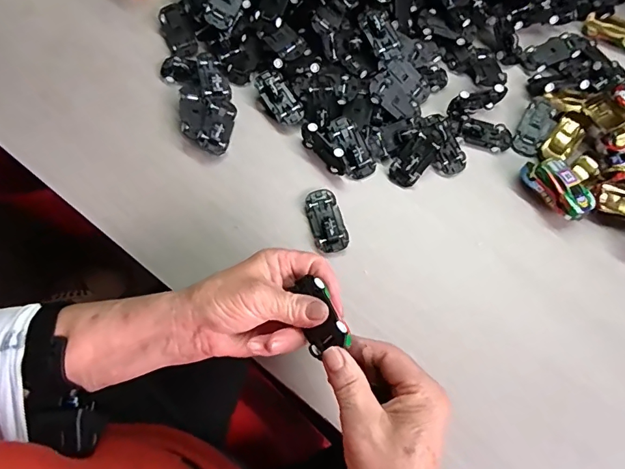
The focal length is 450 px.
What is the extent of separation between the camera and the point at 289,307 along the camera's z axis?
0.314 metres

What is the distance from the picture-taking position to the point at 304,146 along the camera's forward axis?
466 millimetres

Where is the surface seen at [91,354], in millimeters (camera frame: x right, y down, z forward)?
(-162, 88, 328)

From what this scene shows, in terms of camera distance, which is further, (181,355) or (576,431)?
(576,431)

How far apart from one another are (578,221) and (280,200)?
0.962 ft

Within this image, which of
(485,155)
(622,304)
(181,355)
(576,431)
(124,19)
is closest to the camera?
(181,355)

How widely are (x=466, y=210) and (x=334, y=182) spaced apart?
0.441 ft

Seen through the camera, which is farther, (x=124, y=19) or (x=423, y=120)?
(x=124, y=19)

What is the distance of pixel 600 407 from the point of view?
378 mm

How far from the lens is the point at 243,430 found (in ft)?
1.861

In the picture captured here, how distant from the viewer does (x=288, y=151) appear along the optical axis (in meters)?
0.458

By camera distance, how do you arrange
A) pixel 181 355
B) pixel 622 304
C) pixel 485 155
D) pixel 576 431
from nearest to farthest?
pixel 181 355 < pixel 576 431 < pixel 622 304 < pixel 485 155

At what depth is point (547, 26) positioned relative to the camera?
507mm

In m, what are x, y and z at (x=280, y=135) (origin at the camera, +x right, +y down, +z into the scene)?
(-0.033, -0.103, 0.466)

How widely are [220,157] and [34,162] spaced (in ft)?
0.623

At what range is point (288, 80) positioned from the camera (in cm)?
47.2

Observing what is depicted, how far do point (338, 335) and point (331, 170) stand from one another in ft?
0.662

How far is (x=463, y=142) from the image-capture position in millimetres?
465

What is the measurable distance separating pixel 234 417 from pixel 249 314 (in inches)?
12.42

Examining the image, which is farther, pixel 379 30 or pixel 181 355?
pixel 379 30

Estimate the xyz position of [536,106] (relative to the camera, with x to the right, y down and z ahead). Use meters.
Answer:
(0.234, -0.134, 0.467)

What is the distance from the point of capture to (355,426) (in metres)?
0.264

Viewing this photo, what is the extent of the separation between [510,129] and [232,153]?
0.962 ft
